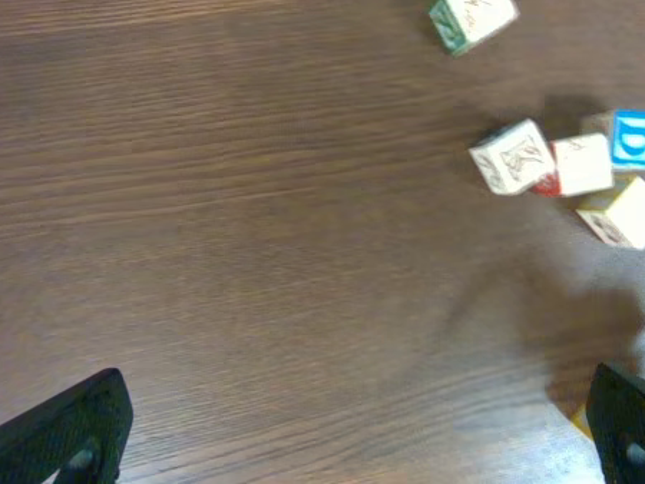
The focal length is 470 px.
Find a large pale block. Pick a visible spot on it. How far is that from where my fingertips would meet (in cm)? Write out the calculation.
Where the fingertips would meet: pixel (357, 391), depth ≈ 9.5 cm
Large pale block: pixel (512, 156), depth ≈ 25.2 cm
Forward = object depth - fingertip depth = 25.2 - 9.5 = 15.7 cm
Right of the fingertips ≈ 8.2 cm
Down from the fingertips ≈ -7.2 cm
Straight-line distance = sqrt(forward^2 + right^2 + down^2) = sqrt(15.7^2 + 8.2^2 + (-7.2)^2) = 19.1 cm
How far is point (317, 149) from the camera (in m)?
0.269
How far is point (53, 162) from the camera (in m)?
0.252
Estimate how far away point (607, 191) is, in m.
0.274
